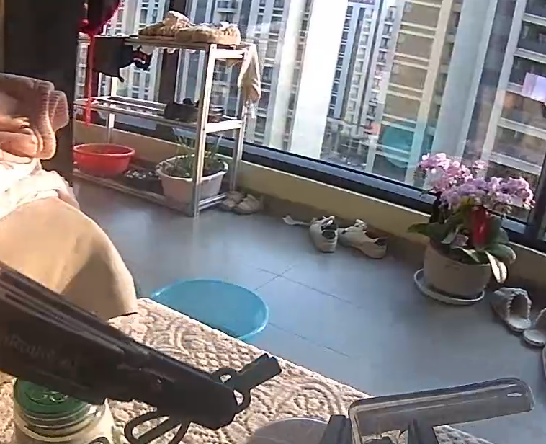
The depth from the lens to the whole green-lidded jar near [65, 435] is 0.35 m.
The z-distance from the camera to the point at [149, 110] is 2.67 m.
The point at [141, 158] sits 2.94 m from the camera.
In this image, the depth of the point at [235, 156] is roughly 2.60 m.
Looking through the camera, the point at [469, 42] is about 2.09 m away.
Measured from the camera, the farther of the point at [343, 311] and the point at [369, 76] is the point at [369, 76].
